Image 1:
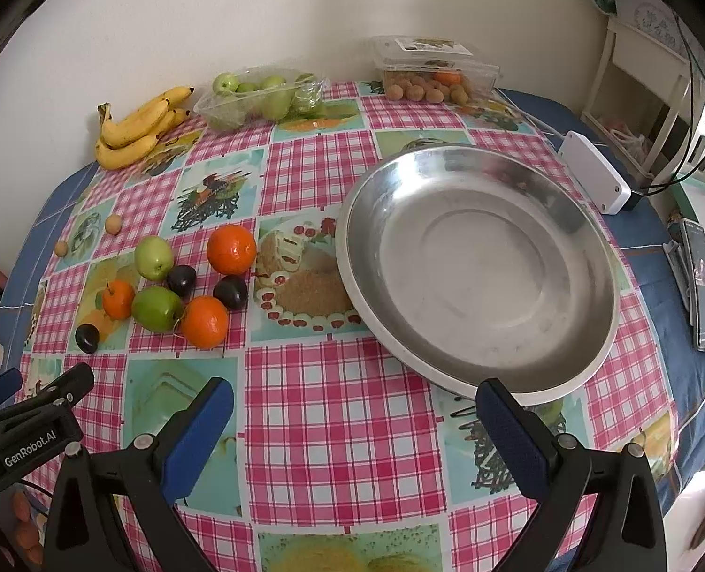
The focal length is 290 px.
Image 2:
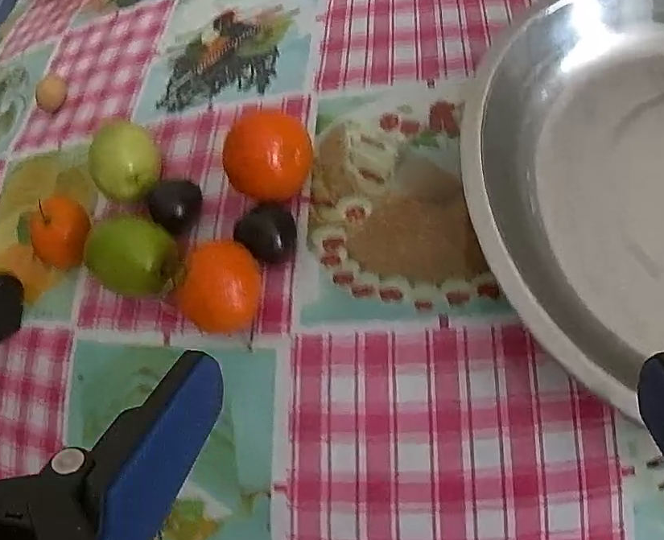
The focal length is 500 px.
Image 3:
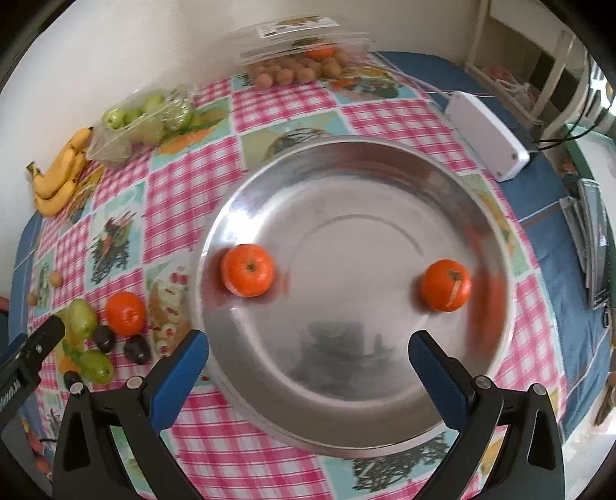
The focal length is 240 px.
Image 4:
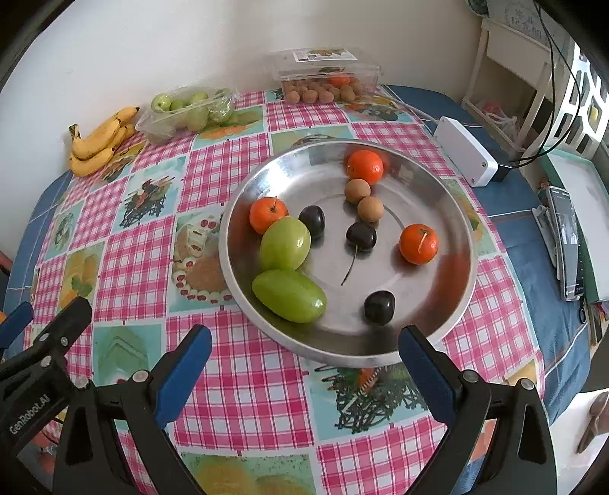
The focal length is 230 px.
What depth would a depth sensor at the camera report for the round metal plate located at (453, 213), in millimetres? 197 mm
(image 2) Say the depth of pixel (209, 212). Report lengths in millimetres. 237 mm
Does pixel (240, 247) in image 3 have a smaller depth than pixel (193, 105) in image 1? Yes
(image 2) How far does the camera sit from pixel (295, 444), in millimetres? 184 mm
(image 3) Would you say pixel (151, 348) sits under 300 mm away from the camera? Yes
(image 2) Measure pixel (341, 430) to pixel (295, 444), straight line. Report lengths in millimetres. 19 mm
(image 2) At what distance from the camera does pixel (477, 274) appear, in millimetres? 188 mm
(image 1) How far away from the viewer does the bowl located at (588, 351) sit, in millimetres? 148 mm
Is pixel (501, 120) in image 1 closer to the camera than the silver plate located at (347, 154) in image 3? No
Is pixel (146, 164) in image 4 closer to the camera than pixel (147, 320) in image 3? No
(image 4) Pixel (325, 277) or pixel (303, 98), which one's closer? Pixel (325, 277)
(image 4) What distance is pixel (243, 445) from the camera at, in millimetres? 140 mm
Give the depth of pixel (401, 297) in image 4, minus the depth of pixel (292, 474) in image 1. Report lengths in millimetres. 44 mm
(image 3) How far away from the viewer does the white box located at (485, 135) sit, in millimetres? 175 mm
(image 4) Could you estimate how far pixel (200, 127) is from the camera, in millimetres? 323 mm
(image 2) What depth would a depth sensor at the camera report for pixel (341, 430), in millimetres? 181 mm
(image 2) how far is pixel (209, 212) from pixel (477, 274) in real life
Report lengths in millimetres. 130 mm
